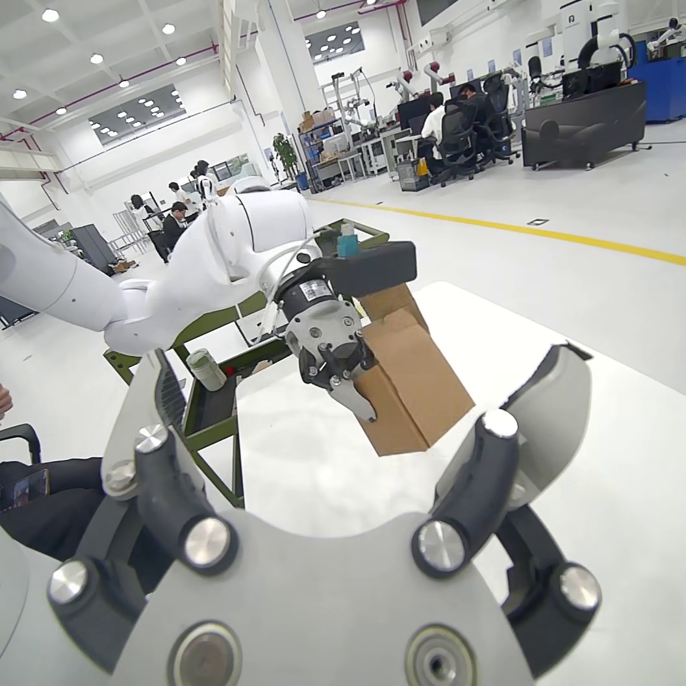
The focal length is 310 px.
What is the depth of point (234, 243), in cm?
33.6
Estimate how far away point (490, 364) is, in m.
0.533
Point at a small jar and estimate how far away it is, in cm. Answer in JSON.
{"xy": [206, 367], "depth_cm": 100.9}
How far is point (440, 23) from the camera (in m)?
5.681
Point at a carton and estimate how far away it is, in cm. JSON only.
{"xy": [418, 383], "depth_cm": 28.1}
